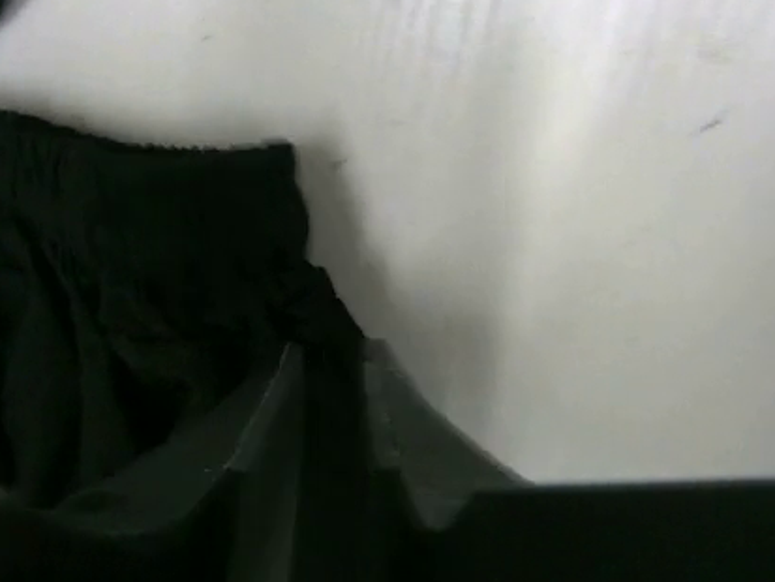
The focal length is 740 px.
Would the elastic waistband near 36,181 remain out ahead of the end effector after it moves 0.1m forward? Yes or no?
no

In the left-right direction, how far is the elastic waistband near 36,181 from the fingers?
0.078m to the left

